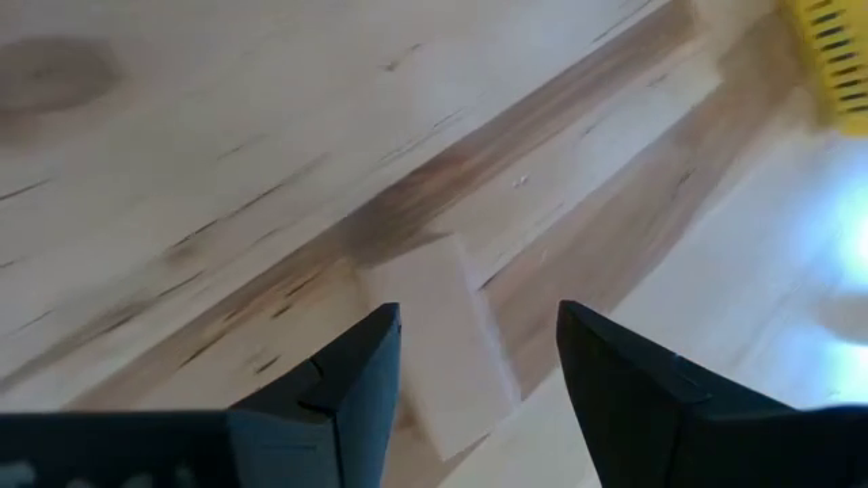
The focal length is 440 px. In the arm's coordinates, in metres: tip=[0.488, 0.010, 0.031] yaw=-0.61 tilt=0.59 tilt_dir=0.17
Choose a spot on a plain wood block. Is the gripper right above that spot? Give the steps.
Plain wood block: at (441, 338)
Going straight down, the gripper lands at: (428, 307)
Offset right in the picture ≈ 0.005 m
Offset up in the picture ≈ -0.010 m
Picture right, in the arm's axes = (cos(yaw), sin(yaw)) = (cos(-0.61), sin(-0.61)) = (0.820, -0.573)
Picture up, in the arm's axes = (-sin(yaw), cos(yaw)) = (0.573, 0.820)
Move = offset right × picture right + offset up × picture up = 0.005 × (0.820, -0.573) + (-0.010) × (0.573, 0.820) = (-0.002, -0.011) m
Target = tip + move = (0.488, 0.010) + (-0.002, -0.011) = (0.486, -0.001) m
Distance to move = √((-0.002)² + (-0.011)²) = 0.011 m
Lined up (within 0.02 m)? 0.011 < 0.02, so yes
